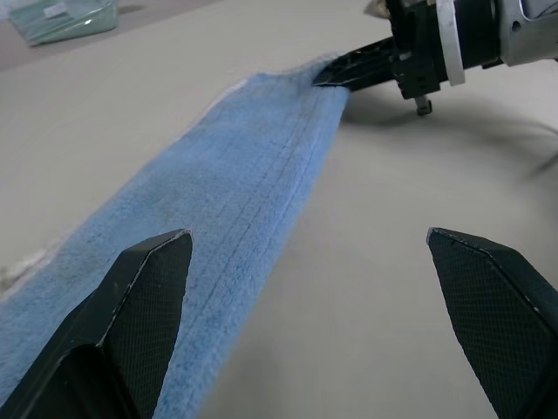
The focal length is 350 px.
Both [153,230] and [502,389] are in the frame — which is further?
[153,230]

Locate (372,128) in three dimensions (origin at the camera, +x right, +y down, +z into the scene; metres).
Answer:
(0.074, -0.066, 0.272)

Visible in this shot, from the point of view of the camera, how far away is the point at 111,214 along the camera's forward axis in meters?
0.20

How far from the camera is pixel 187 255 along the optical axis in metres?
0.10

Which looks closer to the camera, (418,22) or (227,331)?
(227,331)

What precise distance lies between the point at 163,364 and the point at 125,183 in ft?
0.56

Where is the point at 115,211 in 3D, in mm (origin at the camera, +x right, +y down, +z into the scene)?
(-95, 0, 198)

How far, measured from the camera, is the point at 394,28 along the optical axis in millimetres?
244

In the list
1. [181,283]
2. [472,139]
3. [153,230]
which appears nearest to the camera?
[181,283]

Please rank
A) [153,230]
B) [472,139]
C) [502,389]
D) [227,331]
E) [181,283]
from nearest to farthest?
[502,389] → [181,283] → [227,331] → [153,230] → [472,139]

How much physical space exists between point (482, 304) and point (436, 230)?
0.03m

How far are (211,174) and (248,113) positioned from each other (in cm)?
8.7

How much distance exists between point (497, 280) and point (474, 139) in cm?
23.5

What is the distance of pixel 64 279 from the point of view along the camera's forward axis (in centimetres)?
16.5

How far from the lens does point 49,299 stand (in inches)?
6.19

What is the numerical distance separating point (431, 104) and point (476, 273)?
248 millimetres

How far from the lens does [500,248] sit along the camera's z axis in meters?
0.08

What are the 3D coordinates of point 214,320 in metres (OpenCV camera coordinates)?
(-0.026, 0.044, 0.141)

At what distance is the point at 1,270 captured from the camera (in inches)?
6.76

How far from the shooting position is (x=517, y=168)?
24.4 centimetres

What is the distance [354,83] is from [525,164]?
141 millimetres

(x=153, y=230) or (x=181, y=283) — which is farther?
(x=153, y=230)

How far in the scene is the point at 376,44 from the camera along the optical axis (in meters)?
0.27
